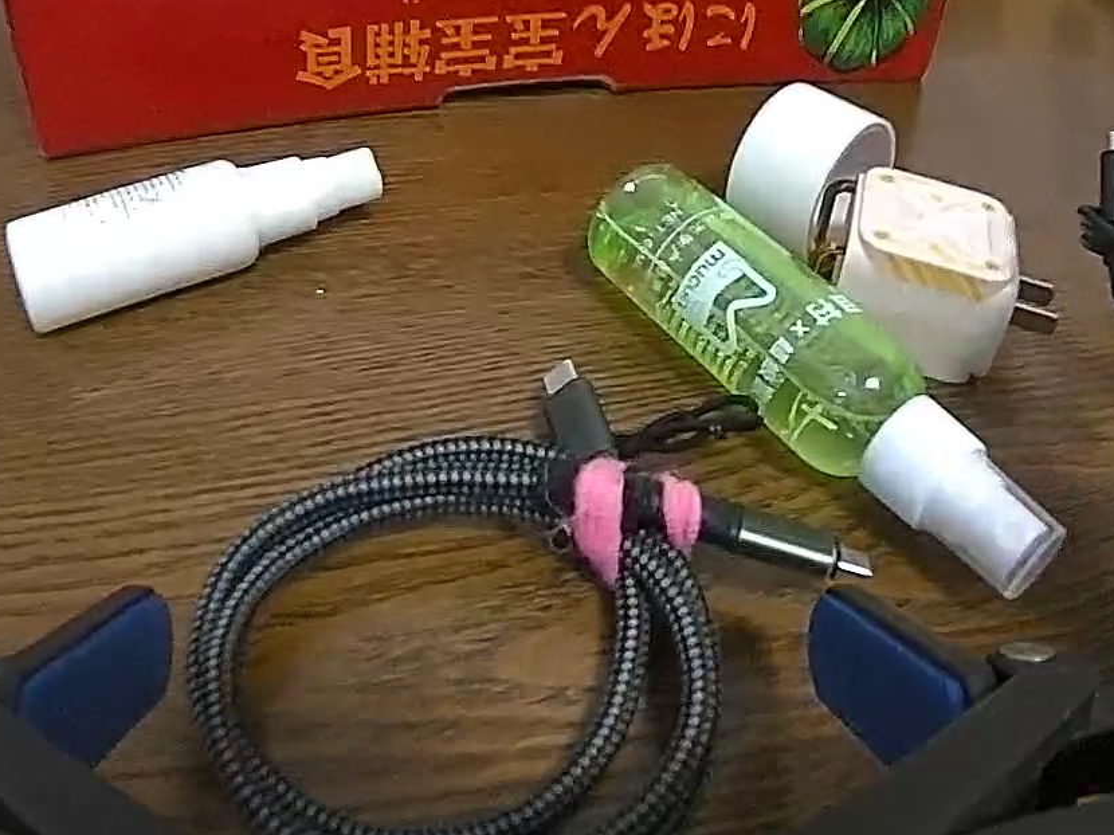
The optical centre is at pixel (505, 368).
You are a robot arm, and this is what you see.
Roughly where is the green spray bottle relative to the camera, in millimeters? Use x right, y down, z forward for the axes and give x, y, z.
(58, -1, 197)
